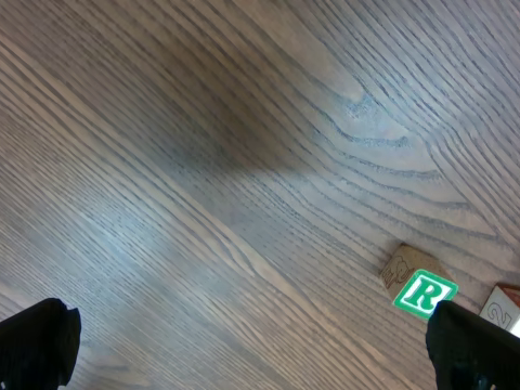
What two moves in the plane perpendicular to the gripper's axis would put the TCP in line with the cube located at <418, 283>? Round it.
right by 11 centimeters, down by 7 centimeters
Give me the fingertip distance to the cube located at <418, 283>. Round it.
roughly 16 centimeters
